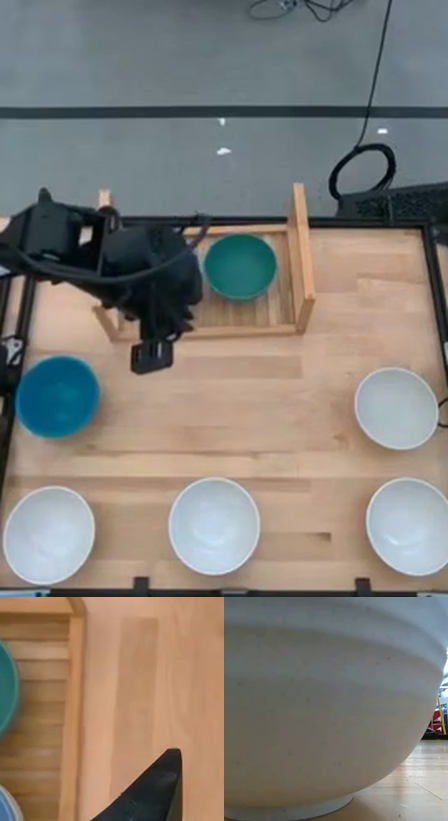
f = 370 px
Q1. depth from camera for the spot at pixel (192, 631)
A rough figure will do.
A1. Its depth is about 46 centimeters.

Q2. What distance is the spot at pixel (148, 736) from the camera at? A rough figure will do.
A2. 44 centimeters or so.

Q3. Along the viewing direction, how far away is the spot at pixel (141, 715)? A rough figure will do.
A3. About 45 centimeters from the camera.

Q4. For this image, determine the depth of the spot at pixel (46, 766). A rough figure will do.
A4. It's about 44 centimeters away.

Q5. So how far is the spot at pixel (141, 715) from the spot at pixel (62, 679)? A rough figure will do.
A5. Roughly 11 centimeters in a straight line.

